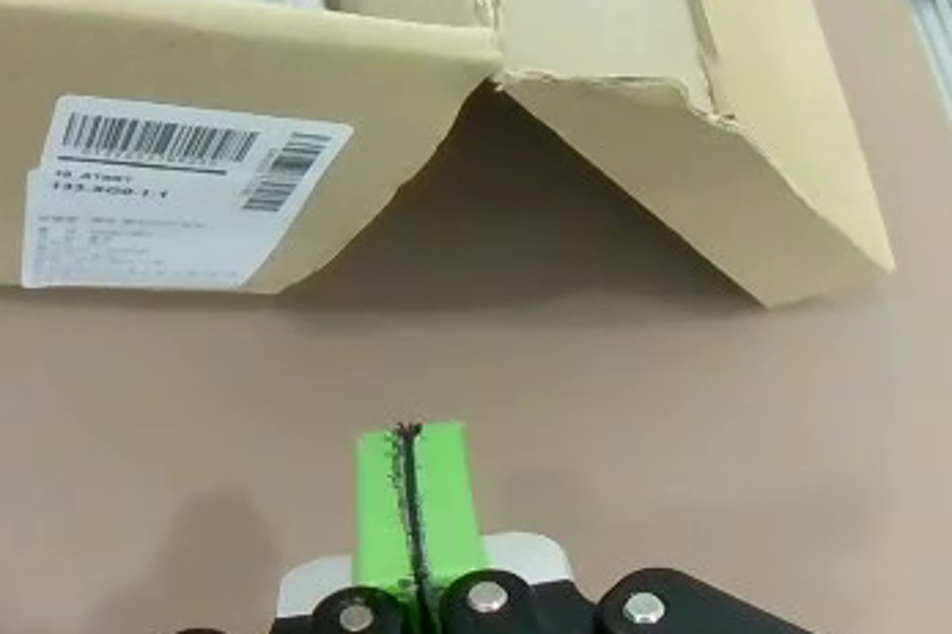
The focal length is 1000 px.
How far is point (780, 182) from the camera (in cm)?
19.8
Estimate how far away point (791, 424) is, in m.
0.305
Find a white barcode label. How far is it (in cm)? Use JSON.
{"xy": [160, 196], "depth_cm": 17.6}
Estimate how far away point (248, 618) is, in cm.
21.7
